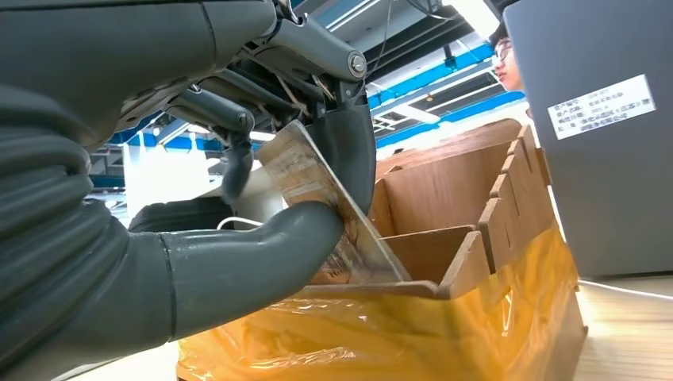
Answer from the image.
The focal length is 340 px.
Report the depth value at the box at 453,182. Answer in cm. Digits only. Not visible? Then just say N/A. 22.1
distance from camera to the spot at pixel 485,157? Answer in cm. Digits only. 21.0
